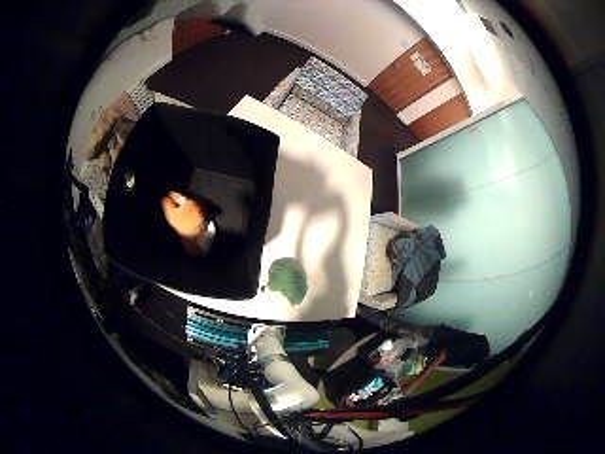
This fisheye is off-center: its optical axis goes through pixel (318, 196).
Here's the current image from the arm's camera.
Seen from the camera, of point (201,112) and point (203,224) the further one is point (203,224).
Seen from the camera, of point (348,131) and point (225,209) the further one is point (348,131).
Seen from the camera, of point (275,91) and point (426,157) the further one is point (426,157).
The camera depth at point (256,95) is 56.3 inches.
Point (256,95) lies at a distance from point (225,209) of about 67.1 inches.
